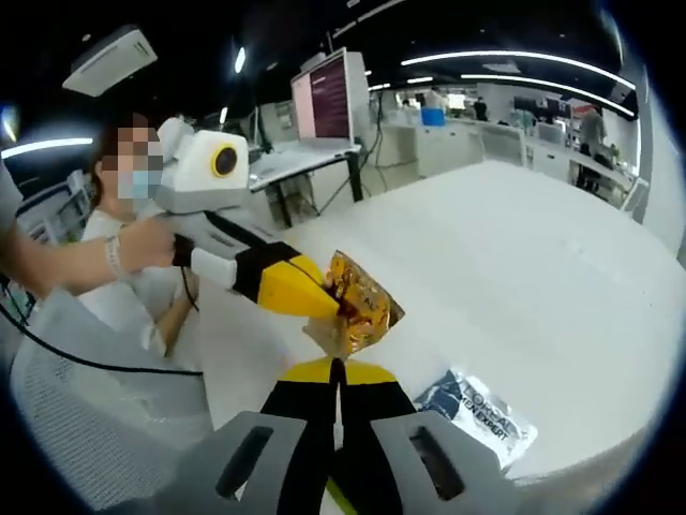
The flat silver sachet at pixel (475, 405) sits 140 millimeters from the camera.
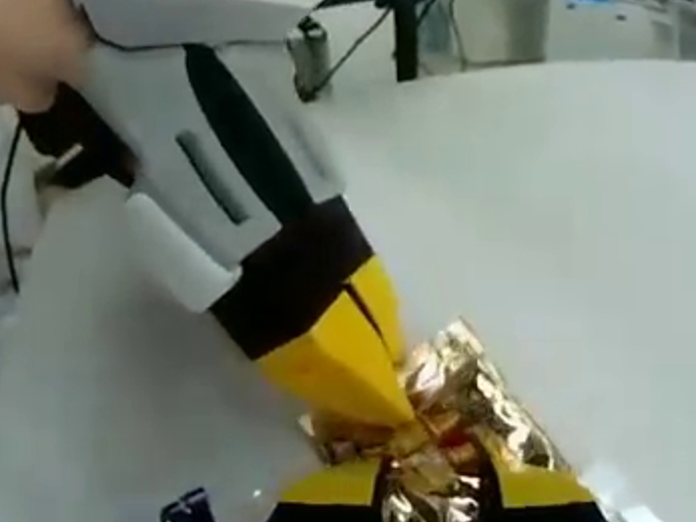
The crinkled gold foil packet at pixel (446, 434) sits 125 millimeters from the camera.
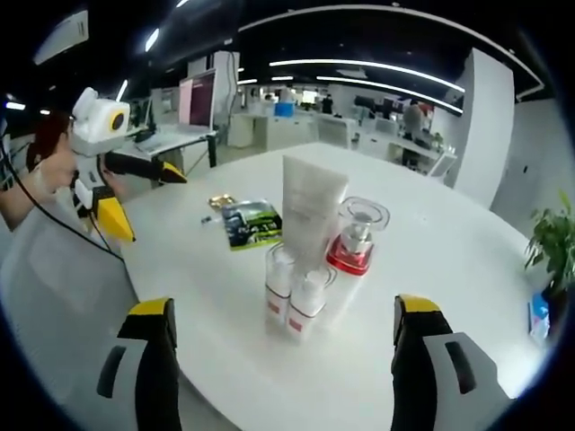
The spot at (236, 261) sits 302 millimeters from the camera.
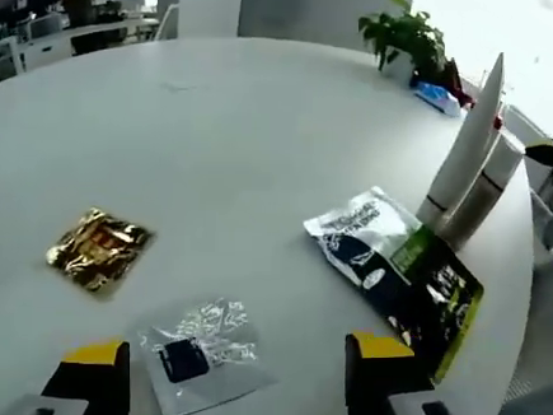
The silver-and-black packet at pixel (365, 234) sits 214 millimeters from the camera.
